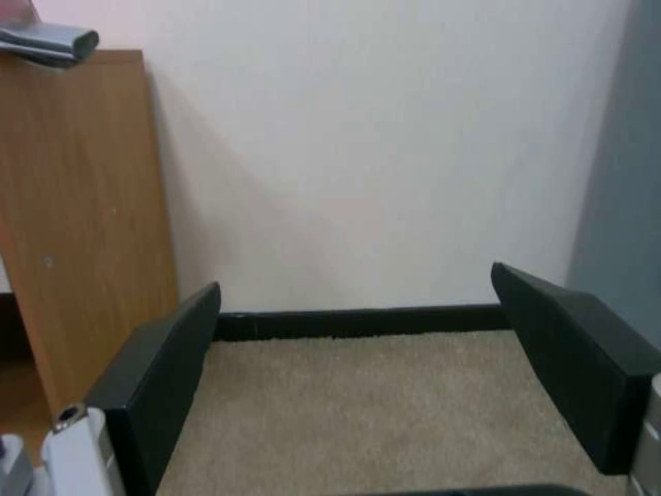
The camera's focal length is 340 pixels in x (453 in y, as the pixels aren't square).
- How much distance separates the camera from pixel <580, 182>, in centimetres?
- Somewhere near 67.6 cm.
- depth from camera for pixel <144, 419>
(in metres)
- 0.075 m, roughly.
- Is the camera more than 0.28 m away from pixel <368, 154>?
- yep
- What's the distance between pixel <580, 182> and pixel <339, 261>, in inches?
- Straight line: 20.1 in.
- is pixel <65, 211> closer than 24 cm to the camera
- nope
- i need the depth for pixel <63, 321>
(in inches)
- Around 14.5 in.
